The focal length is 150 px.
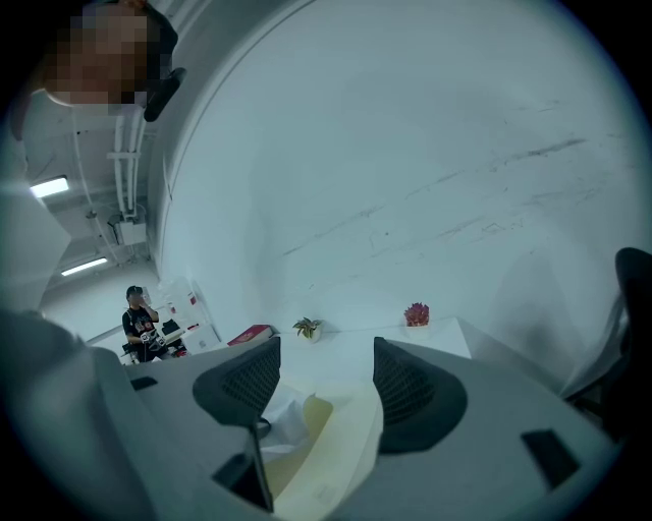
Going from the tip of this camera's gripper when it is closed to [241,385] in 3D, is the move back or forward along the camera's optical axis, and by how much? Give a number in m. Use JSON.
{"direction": "back", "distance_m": 0.052}

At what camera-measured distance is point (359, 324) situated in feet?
1.427

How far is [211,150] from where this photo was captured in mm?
591

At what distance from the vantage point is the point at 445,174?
248 mm

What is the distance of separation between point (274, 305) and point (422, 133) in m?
0.715

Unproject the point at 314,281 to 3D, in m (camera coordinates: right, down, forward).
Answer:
(-0.037, 0.064, 0.472)

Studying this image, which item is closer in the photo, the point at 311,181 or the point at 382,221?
the point at 382,221

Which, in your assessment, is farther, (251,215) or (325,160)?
(251,215)

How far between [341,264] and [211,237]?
2.522ft

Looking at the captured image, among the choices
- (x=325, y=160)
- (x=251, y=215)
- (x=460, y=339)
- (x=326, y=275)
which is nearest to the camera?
(x=460, y=339)

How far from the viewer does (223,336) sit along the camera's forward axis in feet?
3.426

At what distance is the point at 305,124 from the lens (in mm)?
356

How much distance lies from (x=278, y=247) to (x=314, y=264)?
146mm

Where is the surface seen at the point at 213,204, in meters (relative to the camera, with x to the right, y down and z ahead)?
(-0.581, -0.292, 0.662)

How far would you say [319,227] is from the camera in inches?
16.46

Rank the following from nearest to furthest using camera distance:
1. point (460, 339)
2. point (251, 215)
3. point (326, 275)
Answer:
point (460, 339) → point (326, 275) → point (251, 215)

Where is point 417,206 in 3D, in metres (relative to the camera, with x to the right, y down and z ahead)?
(0.196, -0.118, 0.294)

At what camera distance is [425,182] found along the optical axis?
273 mm

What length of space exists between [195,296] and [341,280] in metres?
1.337

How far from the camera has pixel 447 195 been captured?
258 millimetres

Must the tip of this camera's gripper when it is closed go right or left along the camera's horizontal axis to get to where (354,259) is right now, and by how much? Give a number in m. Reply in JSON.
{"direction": "right", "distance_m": 0.079}

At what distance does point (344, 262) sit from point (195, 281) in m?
1.349

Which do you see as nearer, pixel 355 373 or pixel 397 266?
pixel 355 373

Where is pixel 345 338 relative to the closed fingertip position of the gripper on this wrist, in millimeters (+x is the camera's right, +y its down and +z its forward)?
(65, 180, 324)

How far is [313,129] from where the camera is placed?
35.1 cm

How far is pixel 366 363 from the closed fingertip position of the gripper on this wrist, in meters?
0.284

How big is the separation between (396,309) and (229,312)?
3.071 ft
